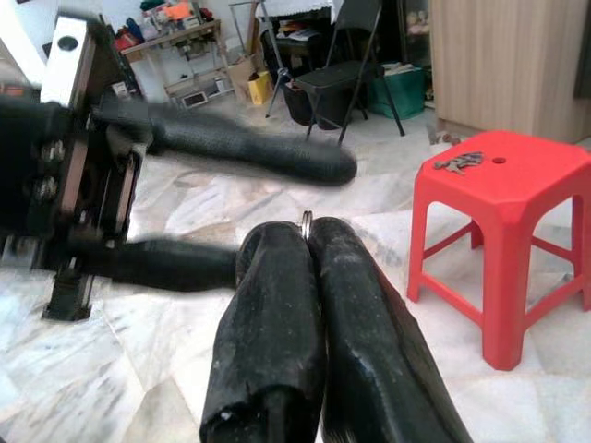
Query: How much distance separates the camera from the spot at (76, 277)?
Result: about 13.7 cm
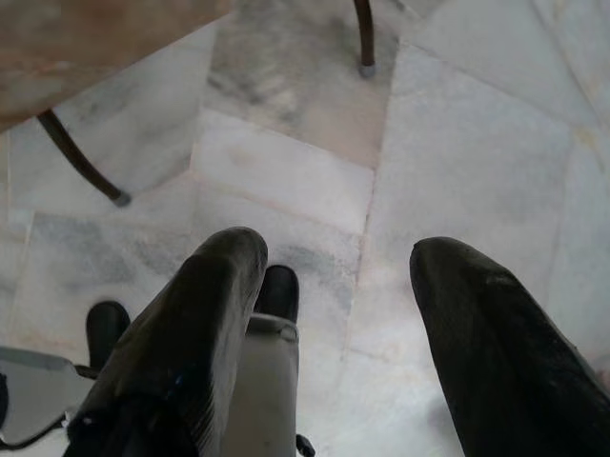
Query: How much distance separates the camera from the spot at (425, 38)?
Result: about 65.6 cm
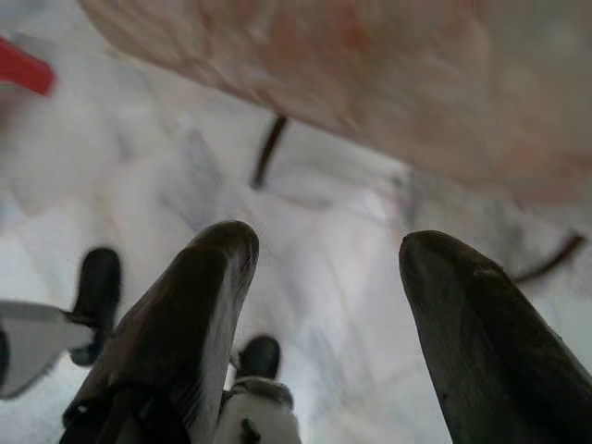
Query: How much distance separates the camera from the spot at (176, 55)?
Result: about 38.2 cm
